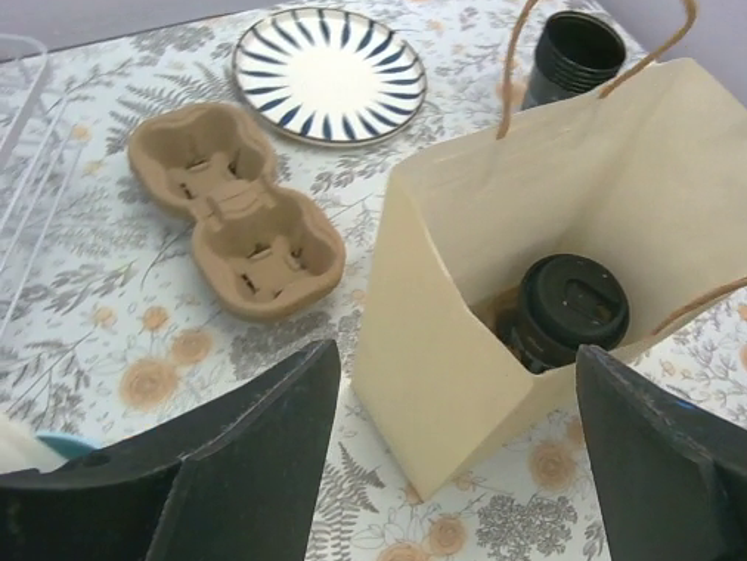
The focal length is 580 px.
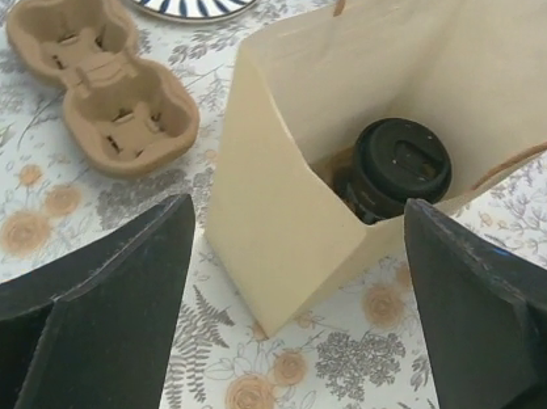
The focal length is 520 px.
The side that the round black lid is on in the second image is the right.
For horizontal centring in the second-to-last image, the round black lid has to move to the left.
